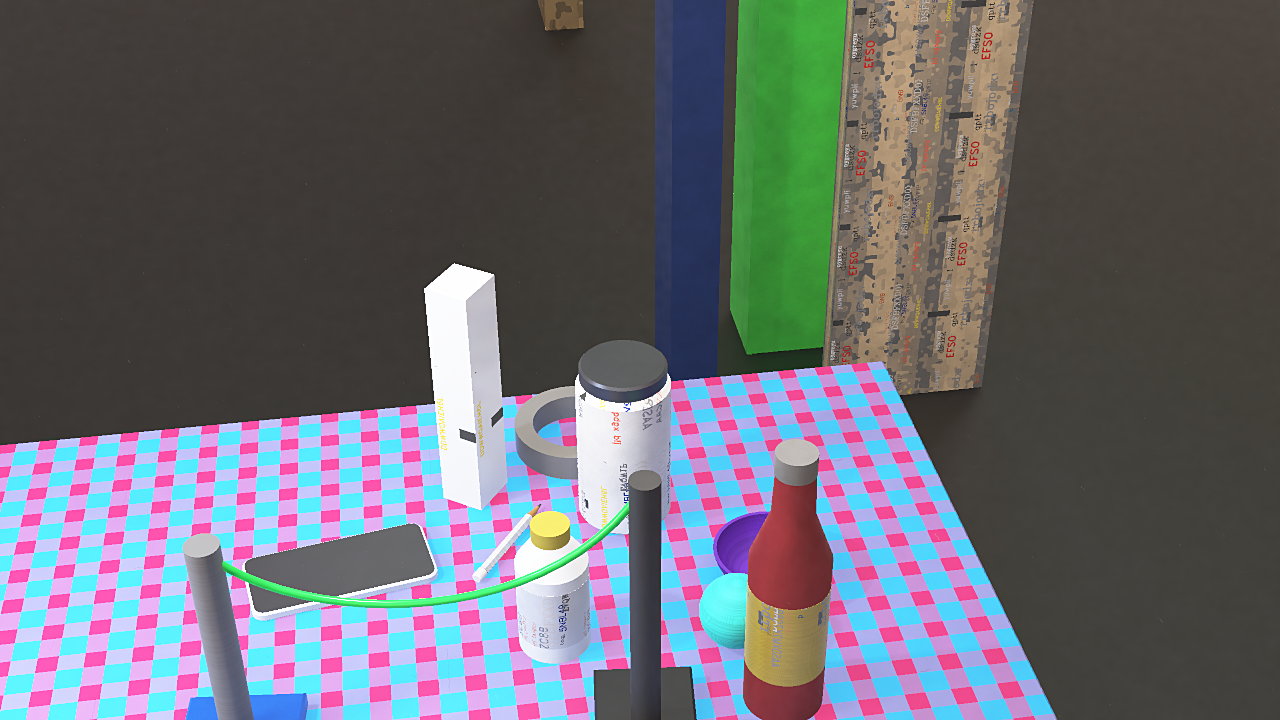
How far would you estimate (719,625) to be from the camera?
1278 mm

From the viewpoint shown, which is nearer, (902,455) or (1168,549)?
(902,455)

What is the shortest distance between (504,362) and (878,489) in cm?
171.2

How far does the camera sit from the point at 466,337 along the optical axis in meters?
1.348

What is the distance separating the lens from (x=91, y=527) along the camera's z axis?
1.434 m

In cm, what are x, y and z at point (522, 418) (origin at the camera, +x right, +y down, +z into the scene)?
(-10.6, 5.3, 151.8)

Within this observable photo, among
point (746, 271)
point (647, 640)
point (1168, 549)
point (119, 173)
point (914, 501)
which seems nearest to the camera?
point (647, 640)

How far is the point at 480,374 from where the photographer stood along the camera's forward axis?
1382mm

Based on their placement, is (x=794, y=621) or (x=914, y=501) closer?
(x=794, y=621)

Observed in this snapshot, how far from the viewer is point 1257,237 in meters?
3.475

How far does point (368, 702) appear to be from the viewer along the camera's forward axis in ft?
4.149

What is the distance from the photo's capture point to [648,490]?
1092 millimetres

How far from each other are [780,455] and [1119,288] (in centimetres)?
235.0

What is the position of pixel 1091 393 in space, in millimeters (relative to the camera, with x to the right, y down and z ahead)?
(811, 60, 3025)

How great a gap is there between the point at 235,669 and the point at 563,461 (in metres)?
0.393

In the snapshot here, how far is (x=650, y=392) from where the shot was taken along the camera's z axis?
52.92 inches

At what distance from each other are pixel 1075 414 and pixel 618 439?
5.895 feet

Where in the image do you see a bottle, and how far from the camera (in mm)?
(788, 594), 1170 mm

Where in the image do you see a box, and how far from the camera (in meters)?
[467, 384], 1.375 meters
